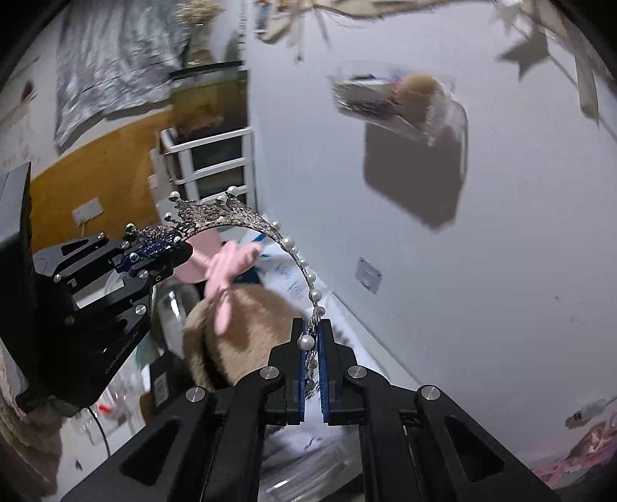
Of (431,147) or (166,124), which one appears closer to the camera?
(431,147)

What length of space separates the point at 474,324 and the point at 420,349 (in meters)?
0.13

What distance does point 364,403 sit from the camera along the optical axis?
6.6 centimetres

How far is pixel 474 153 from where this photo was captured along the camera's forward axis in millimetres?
179

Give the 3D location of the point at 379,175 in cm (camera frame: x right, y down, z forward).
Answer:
(9.4, -12.5, 30.3)

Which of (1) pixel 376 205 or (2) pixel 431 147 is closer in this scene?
(2) pixel 431 147

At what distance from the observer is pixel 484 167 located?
17.7 centimetres

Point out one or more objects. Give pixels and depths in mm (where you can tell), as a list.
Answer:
- clear wall-mounted holder [401, 100]
- pink bow [228, 267]
- tan plush headband [239, 332]: 202 mm

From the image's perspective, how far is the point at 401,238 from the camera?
31.6cm

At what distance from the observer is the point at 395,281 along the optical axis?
0.36 meters

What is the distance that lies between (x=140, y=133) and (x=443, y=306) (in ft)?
3.94

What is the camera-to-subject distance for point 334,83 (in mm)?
212

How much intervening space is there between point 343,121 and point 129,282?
13.24 inches

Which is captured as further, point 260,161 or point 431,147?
point 260,161

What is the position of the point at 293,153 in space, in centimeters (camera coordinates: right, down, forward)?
(-3.6, -23.1, 45.3)

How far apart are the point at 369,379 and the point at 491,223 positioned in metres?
0.22

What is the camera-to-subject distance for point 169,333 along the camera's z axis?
28.8 centimetres

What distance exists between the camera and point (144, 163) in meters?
0.81
